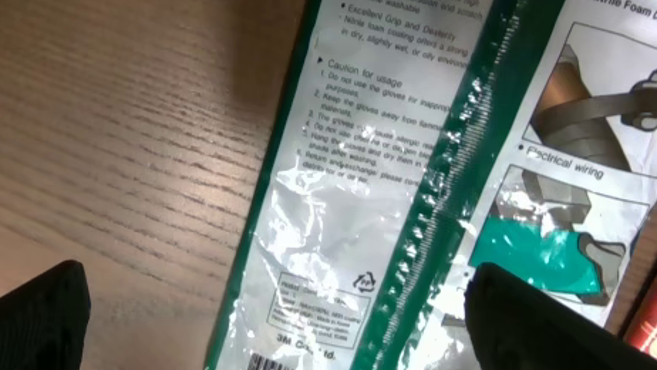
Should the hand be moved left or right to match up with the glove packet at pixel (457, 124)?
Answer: Right.
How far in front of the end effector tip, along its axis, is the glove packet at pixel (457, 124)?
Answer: ~0.06m.
